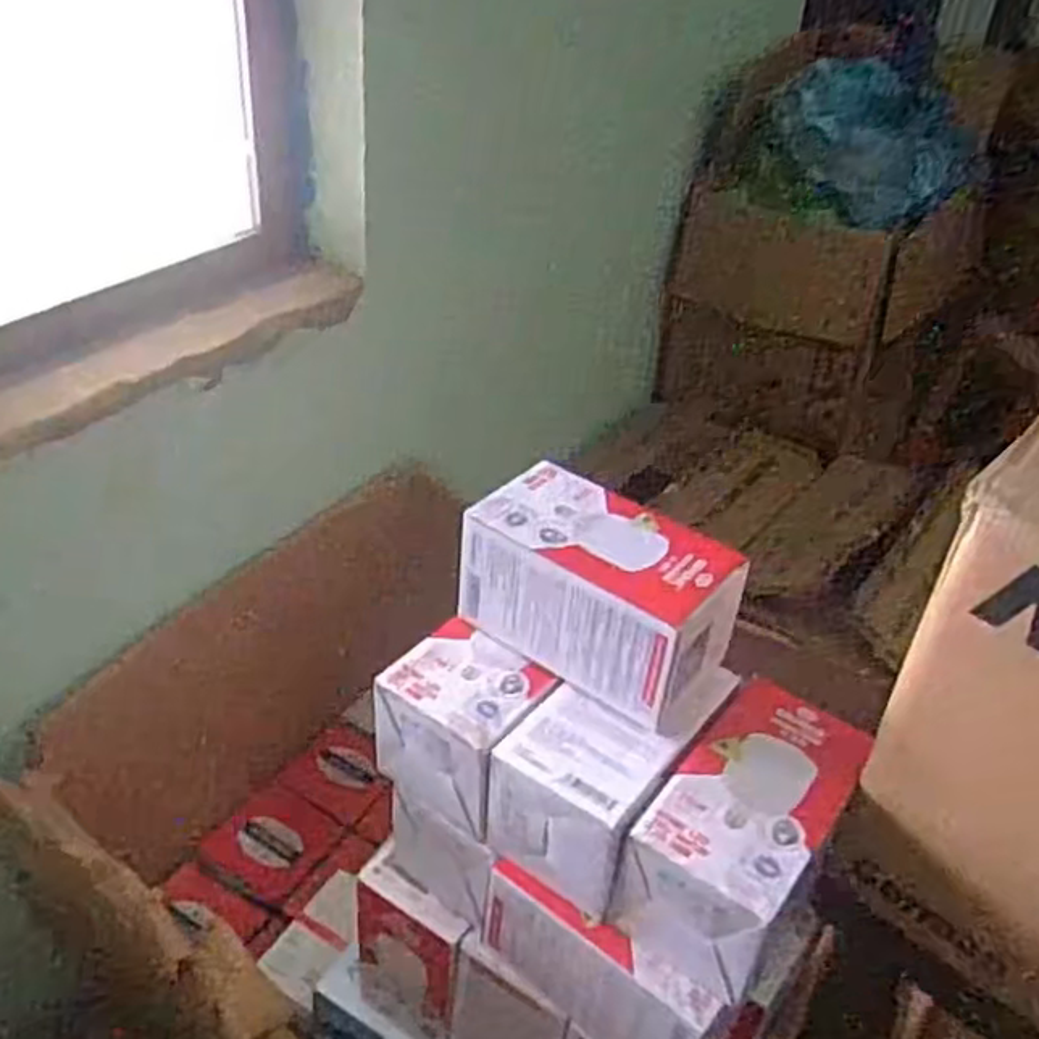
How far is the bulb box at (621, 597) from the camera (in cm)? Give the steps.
Edges: (463, 518), (726, 655)
Actual size: about 17.9 cm
Apparent size = sqrt((726 - 463)^2 + (655 - 518)^2) = 297 px
Focal length: about 1010 px
Depth = focal length * actual size / apparent size = 1010 * 17.9 / 297 = 60.9 cm
